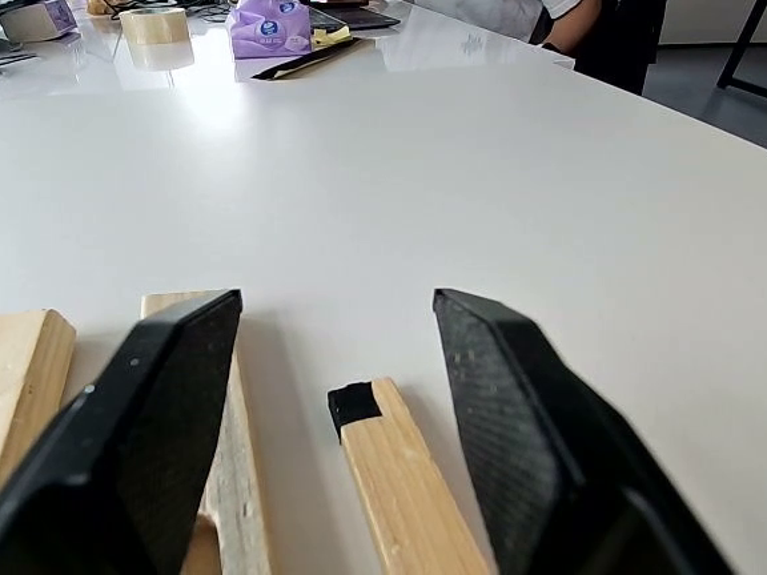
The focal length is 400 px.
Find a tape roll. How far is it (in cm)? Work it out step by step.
Location: (151, 25)
Edges: (123, 28), (187, 23)
Size in pixels = sqrt((187 - 123)**2 + (28 - 23)**2) = 64 px
True size ~ 10.5 cm
Distance from the camera = focal length * true size / size in pixels = 400 * 10.5 / 64 = 65.6 cm
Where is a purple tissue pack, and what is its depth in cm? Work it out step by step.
Location: (269, 23)
Edges: (228, 26), (309, 21)
Size in pixels = sqrt((309 - 228)**2 + (26 - 21)**2) = 81 px
True size ~ 11.3 cm
Distance from the camera = focal length * true size / size in pixels = 400 * 11.3 / 81 = 55.8 cm
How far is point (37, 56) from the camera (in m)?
0.64
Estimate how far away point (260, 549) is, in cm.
10.2
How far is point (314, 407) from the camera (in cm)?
14.3
